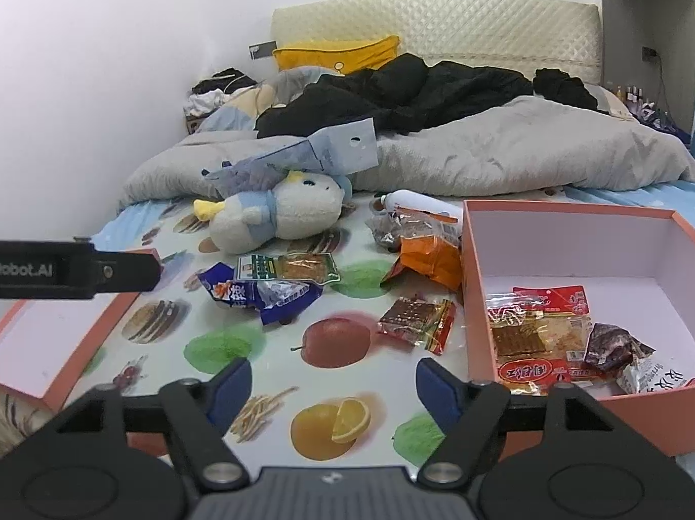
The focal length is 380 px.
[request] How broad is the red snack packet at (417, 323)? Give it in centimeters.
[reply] ~8.0 cm
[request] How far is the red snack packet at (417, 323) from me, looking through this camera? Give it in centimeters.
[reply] ~43.6 cm
